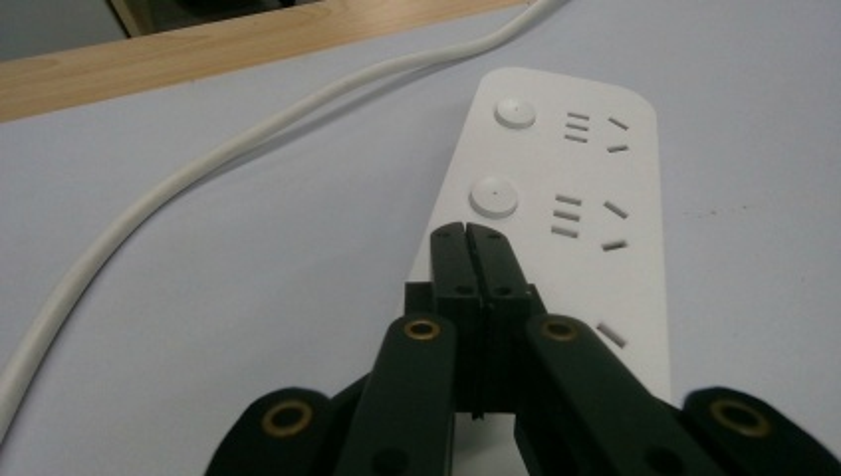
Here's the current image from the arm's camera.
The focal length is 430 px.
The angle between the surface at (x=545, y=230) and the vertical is 90°.
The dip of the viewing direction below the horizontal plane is 54°.
